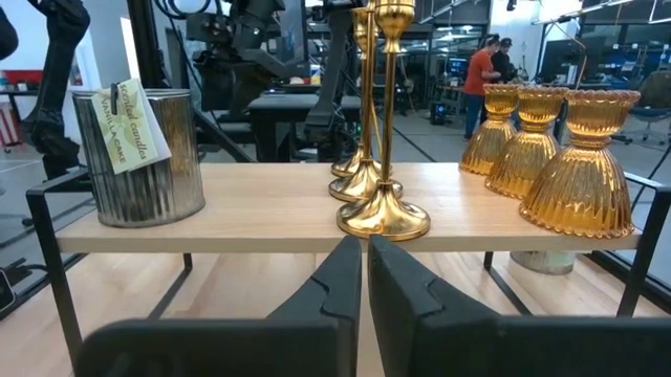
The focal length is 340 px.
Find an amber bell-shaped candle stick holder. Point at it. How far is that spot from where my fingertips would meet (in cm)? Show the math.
Where the fingertips would meet: pixel (366, 247), depth ≈ 10.9 cm
Amber bell-shaped candle stick holder: pixel (577, 200), depth ≈ 23.4 cm
Forward = object depth - fingertip depth = 23.4 - 10.9 = 12.5 cm
Right of the fingertips ≈ 15.9 cm
Down from the fingertips ≈ -1.1 cm
Distance = √(forward² + right² + down²) = √(12.5² + 15.9² + (-1.1)²) = 20.3 cm
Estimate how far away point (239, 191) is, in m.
0.313
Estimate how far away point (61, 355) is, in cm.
32.0
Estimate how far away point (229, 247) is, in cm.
22.7
